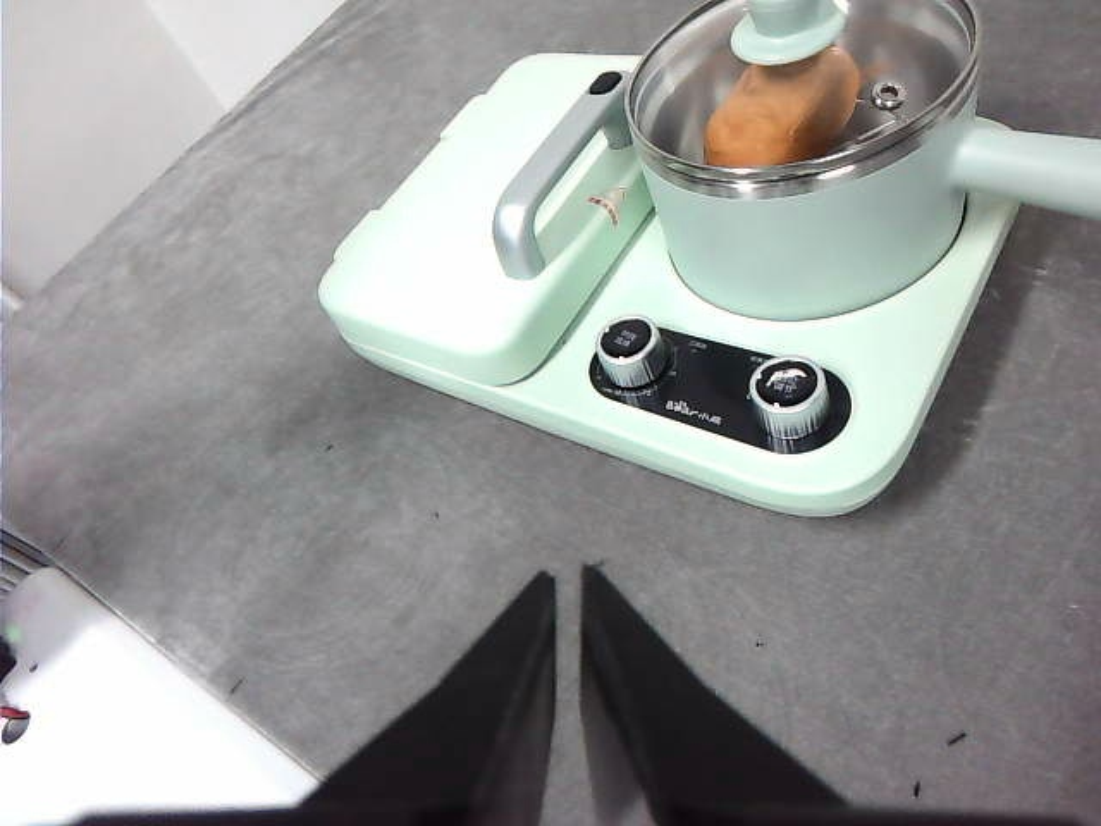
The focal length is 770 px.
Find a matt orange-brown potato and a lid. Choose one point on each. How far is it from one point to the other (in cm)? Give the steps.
Matt orange-brown potato: at (785, 112), depth ≈ 35.6 cm
Lid: at (916, 47), depth ≈ 34.8 cm
Offset in the image plane ≈ 6.1 cm
Depth offset = 35.6 − 34.8 = 0.8 cm
Total distance = √(offset in the image plane² + depth offset²) = √(6.1² + 0.8²) = 6.2 cm
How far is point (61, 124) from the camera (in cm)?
130.1
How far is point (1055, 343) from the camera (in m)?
0.397
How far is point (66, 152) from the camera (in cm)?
131.9
